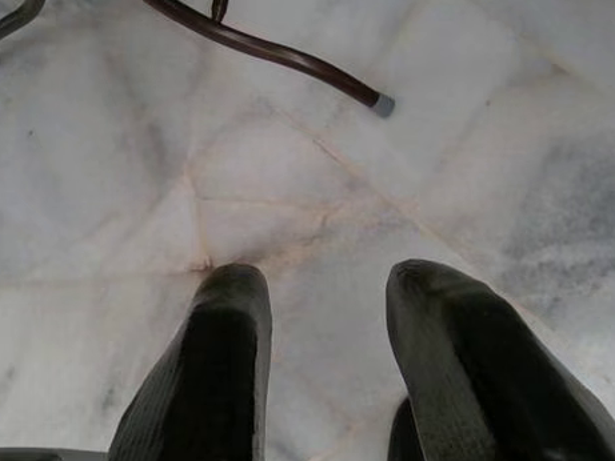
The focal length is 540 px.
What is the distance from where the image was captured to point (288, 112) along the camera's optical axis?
73.3cm

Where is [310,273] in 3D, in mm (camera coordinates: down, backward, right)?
(55, -680, 2)

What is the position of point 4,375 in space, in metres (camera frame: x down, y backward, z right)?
(0.209, -0.739, -0.437)

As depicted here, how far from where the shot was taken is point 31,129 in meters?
0.82

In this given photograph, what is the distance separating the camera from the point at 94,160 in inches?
30.97

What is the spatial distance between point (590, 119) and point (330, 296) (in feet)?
1.23

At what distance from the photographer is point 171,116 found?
77.2cm

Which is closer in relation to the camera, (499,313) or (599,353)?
(499,313)

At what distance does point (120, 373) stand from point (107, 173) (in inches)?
11.39

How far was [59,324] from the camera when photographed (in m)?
0.73

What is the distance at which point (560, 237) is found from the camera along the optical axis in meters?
0.64

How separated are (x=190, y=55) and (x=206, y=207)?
237 millimetres

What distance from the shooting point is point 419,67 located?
2.347 feet

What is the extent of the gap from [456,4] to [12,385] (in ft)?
2.64

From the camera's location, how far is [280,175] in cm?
71.5

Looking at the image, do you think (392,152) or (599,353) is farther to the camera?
(392,152)

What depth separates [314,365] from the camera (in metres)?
0.65

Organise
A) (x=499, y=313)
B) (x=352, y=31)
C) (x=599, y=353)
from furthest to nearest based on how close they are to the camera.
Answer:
(x=352, y=31) → (x=599, y=353) → (x=499, y=313)

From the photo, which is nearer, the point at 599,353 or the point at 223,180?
the point at 599,353

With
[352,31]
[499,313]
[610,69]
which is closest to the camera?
[499,313]

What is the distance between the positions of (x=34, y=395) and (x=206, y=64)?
1.741 feet

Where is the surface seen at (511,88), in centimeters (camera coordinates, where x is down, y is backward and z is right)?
(-17.5, -68.9, 25.1)

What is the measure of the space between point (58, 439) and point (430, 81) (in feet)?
2.25
